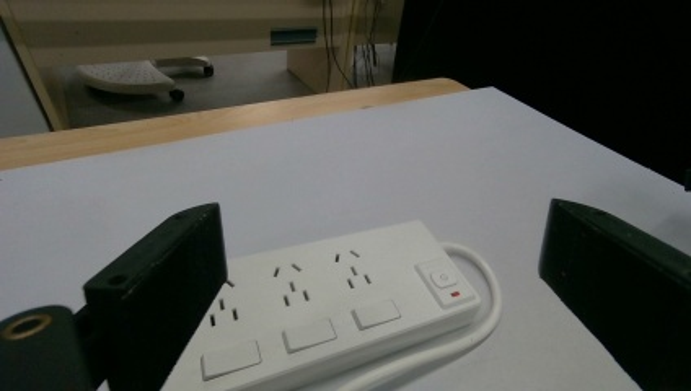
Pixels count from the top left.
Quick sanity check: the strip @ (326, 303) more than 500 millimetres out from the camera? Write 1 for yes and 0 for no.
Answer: 0
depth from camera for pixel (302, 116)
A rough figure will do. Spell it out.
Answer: four hundred ninety-five millimetres
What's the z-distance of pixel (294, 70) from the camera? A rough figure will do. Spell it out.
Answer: two thousand thirty-one millimetres
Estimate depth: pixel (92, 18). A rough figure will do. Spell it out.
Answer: one thousand one hundred twenty-three millimetres
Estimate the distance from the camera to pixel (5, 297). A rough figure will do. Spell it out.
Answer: two hundred twenty-four millimetres
